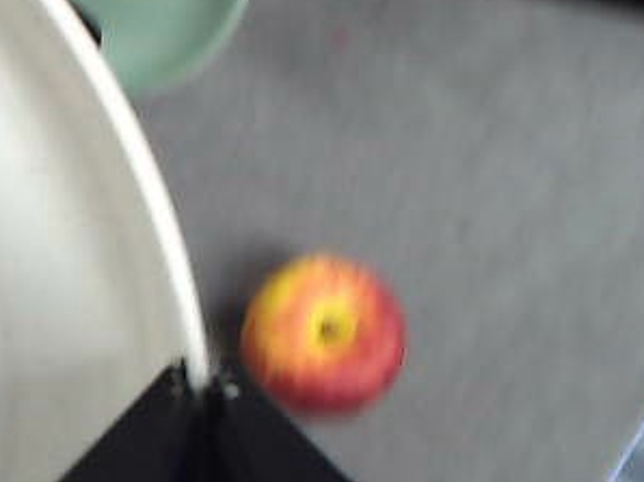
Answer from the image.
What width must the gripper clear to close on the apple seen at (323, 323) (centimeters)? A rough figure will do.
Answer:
Looks like 7 centimeters.
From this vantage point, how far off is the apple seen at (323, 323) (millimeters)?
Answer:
I'd estimate 432 millimeters.
